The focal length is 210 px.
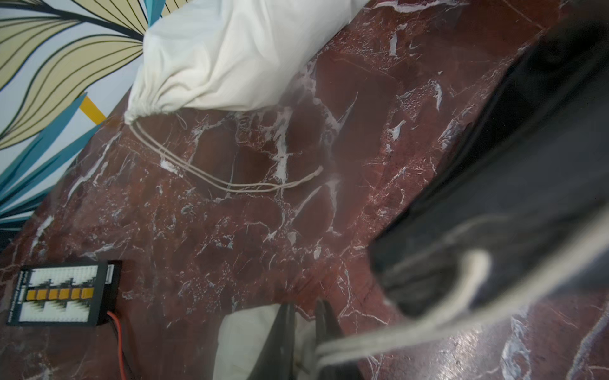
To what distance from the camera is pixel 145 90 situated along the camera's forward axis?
16.8 cm

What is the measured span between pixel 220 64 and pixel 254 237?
0.545 feet

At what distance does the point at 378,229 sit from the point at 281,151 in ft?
0.47

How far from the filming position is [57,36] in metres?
0.28

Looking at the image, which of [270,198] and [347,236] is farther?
[270,198]

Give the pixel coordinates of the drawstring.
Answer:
(428, 323)

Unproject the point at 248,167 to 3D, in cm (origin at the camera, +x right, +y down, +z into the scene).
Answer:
(-7.1, -2.7, 27.2)

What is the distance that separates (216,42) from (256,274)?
21.5 cm

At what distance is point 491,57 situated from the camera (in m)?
0.24

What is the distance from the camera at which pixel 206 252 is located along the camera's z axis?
255mm

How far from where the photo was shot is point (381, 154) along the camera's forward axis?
0.24 meters

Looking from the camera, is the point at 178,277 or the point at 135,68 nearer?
the point at 178,277

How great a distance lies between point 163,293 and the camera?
0.25m

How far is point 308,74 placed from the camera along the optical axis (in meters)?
0.29

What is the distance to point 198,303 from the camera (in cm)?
24.2

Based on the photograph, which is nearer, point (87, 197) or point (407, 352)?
point (407, 352)

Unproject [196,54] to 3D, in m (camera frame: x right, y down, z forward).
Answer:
(-0.086, -0.101, 0.170)

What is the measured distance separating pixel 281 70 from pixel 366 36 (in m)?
0.15
